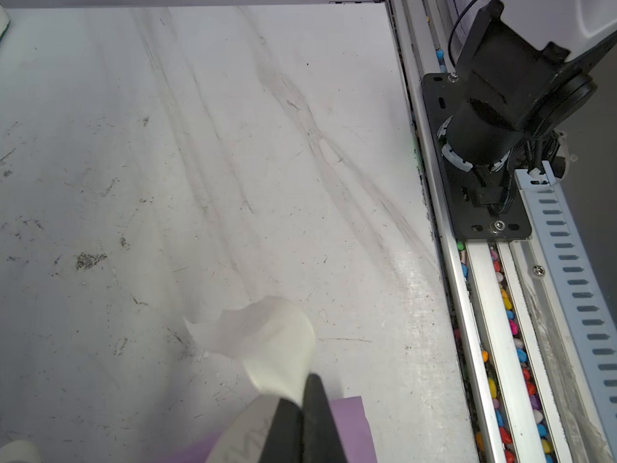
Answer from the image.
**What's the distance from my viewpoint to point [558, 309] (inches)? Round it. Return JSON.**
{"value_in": 11}

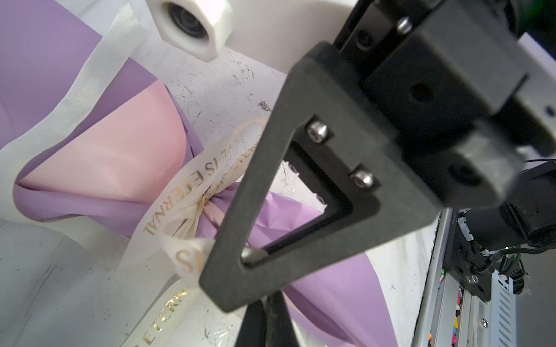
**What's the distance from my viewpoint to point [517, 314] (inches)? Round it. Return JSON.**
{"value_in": 14}

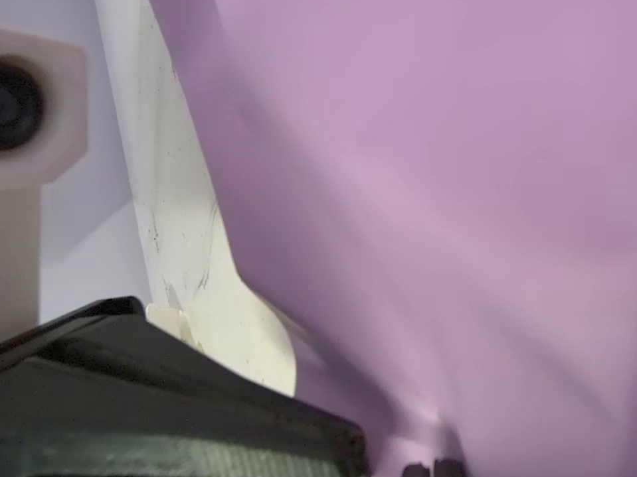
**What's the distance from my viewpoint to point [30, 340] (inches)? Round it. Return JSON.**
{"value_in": 5}

